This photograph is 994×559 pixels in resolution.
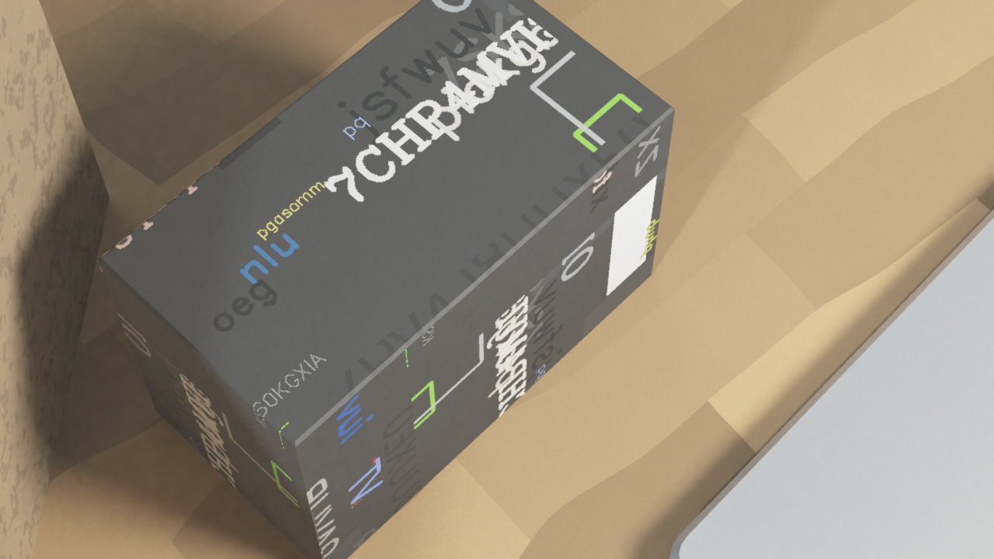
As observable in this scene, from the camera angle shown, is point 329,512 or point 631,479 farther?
point 631,479

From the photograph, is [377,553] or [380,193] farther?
[377,553]

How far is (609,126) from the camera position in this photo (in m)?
0.42

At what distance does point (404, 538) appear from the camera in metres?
0.46

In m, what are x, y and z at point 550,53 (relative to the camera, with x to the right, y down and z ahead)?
(0.013, -0.053, 0.430)

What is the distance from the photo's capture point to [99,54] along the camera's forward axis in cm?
52.9

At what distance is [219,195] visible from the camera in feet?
1.35

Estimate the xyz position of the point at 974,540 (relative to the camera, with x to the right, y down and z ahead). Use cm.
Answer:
(11.6, 6.4, 44.2)

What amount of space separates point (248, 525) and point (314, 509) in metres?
0.05

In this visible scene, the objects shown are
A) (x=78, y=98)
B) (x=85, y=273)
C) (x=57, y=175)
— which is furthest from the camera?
(x=78, y=98)

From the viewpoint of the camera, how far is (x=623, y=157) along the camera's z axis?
0.42m

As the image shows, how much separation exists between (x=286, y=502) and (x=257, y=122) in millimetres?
134

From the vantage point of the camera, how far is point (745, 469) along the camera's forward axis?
1.485 feet

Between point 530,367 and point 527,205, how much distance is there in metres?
0.07

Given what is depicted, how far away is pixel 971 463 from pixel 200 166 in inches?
8.79

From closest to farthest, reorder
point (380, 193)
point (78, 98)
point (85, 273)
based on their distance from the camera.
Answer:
point (380, 193), point (85, 273), point (78, 98)

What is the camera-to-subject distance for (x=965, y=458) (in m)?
0.45

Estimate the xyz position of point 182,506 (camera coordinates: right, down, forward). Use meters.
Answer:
(-0.080, 0.057, 0.460)

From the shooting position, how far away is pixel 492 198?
0.41 meters

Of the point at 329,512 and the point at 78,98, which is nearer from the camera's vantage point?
the point at 329,512

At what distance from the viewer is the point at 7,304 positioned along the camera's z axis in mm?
420

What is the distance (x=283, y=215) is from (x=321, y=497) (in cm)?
6.4

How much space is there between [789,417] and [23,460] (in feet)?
0.63
